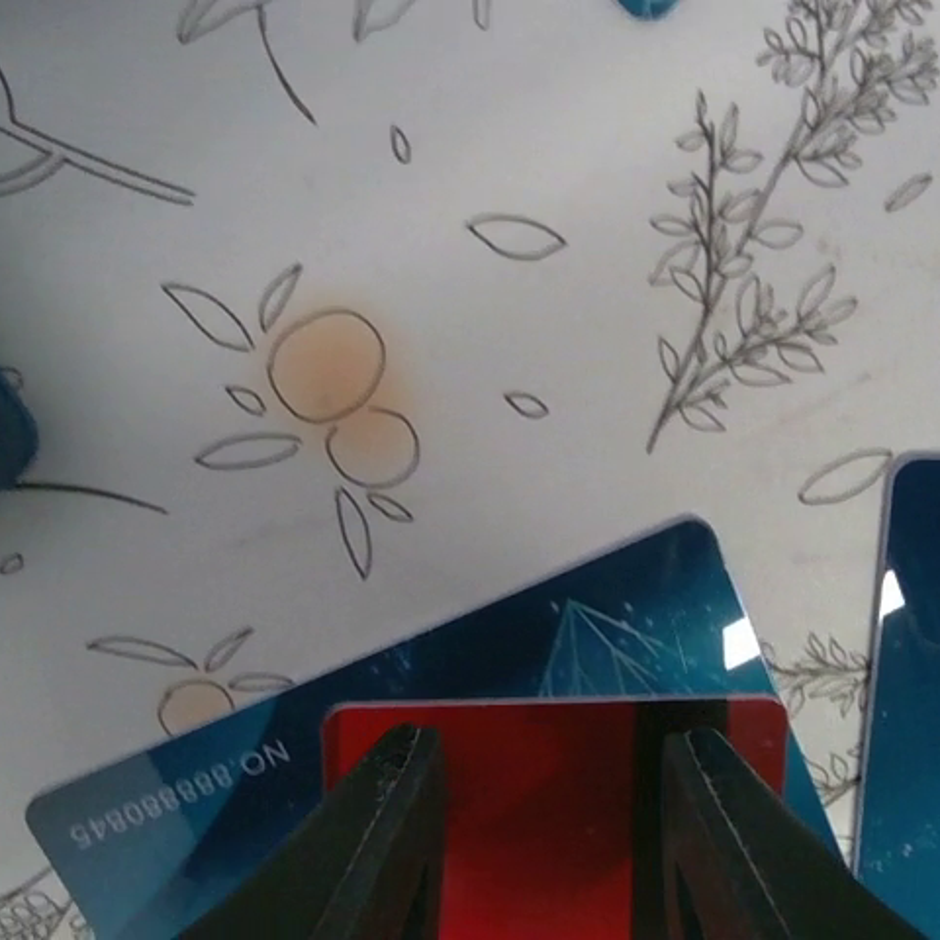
Tap the red credit card @ <553, 872> on its left side, camera view. Does the red credit card @ <553, 872> end up farther or closer, relative to the blue credit card @ <155, 831>? farther
From the camera's view, is the claim 'the blue credit card @ <155, 831> is not right of the red credit card @ <553, 872>' mistaken? no
